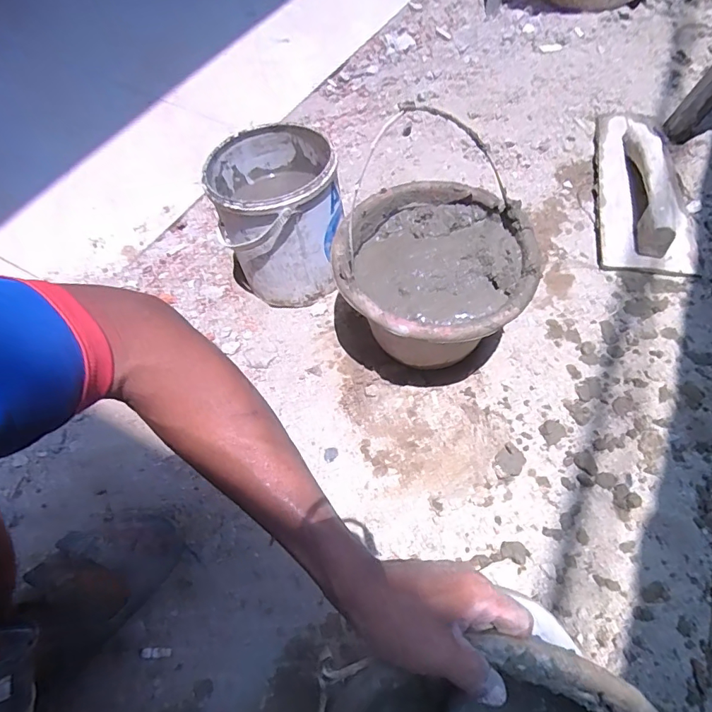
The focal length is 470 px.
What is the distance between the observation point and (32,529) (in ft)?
1.92

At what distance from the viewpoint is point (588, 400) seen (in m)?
0.62

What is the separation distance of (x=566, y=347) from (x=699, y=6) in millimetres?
1079

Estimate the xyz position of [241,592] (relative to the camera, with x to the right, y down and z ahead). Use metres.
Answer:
(-0.133, 0.279, 0.531)

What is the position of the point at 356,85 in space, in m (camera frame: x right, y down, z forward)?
(0.004, -0.587, 1.090)

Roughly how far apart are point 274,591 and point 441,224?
499mm

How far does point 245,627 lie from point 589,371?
0.55 m

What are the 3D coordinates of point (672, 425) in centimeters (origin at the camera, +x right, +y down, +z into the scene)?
(40.3, 9.0, 57.7)

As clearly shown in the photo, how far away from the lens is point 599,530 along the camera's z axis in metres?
0.53

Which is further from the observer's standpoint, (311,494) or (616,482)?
(616,482)

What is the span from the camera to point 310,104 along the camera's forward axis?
1042mm

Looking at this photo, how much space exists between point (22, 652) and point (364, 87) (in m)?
1.13

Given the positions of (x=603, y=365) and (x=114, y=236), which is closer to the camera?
(x=603, y=365)

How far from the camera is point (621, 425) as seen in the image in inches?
23.41

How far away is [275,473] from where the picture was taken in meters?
0.30

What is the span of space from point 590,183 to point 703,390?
1.425 feet

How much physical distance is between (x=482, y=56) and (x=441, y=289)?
80.0cm

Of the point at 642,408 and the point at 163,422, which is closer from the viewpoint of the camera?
the point at 163,422

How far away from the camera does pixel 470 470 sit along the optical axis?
22.98 inches

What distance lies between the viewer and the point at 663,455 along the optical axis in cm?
55.8

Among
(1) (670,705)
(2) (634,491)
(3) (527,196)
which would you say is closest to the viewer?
(1) (670,705)

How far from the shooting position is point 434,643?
26.9cm

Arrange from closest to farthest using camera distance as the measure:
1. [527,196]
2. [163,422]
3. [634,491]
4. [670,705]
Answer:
[163,422]
[670,705]
[634,491]
[527,196]
